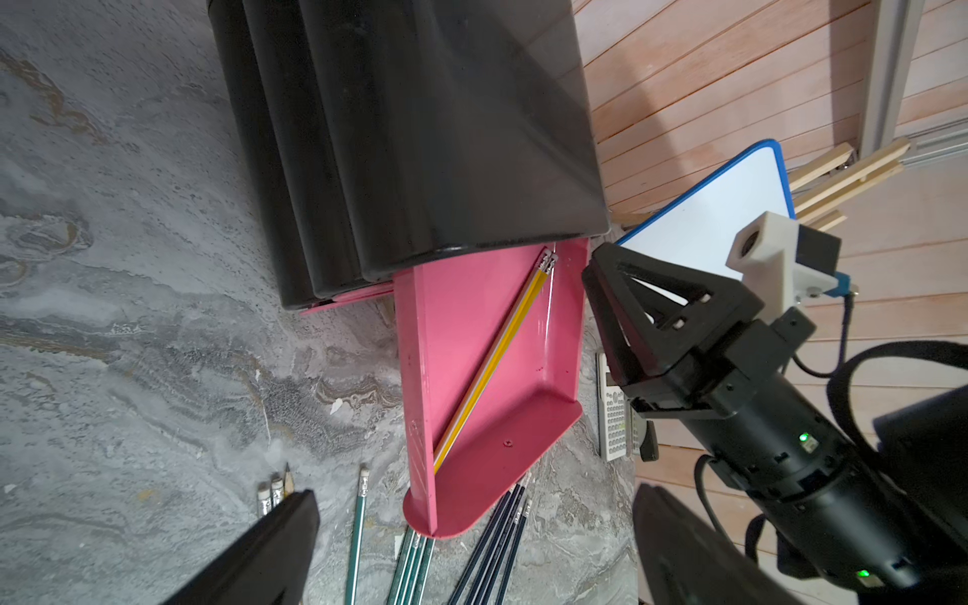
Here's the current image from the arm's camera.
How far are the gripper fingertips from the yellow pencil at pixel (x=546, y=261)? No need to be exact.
197 millimeters.
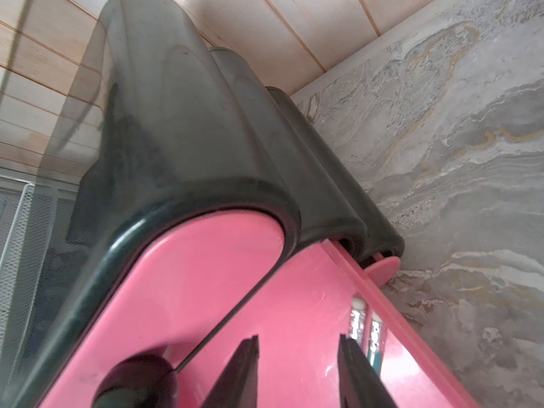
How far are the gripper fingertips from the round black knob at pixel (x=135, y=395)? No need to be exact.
66 millimeters.
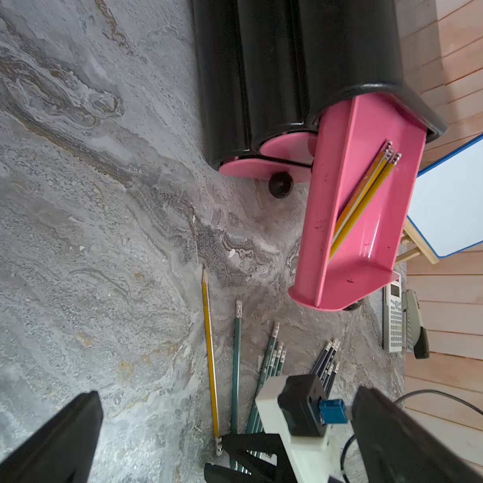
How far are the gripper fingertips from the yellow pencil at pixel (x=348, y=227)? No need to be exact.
209 millimeters.
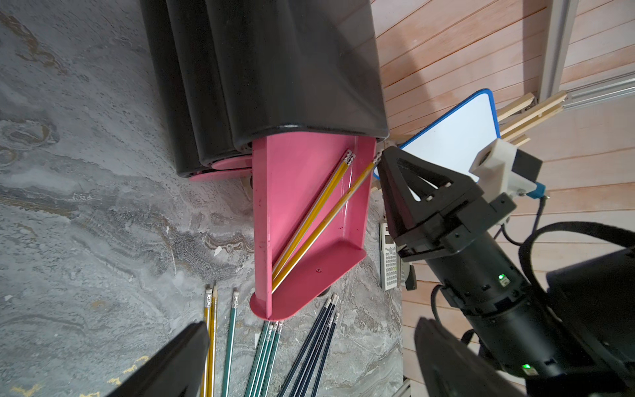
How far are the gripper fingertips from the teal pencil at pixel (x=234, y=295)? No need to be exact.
223 millimeters.
